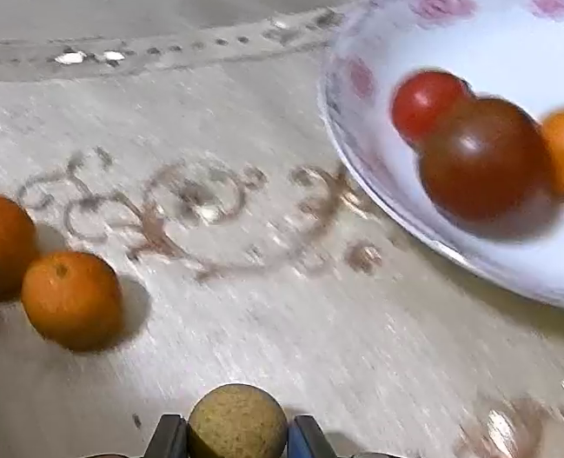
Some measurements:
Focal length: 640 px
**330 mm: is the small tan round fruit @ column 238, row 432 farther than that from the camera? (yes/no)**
no

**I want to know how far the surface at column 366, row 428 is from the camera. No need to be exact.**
around 173 mm

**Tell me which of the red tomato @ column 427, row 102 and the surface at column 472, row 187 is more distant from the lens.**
the red tomato @ column 427, row 102

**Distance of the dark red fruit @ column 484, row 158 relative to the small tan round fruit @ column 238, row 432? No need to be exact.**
around 105 mm

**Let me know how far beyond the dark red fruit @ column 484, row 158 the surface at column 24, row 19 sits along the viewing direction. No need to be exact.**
around 134 mm

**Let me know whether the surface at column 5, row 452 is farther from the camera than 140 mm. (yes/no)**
yes

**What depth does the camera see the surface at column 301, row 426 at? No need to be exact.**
around 124 mm

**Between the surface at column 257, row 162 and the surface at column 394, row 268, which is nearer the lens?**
the surface at column 394, row 268

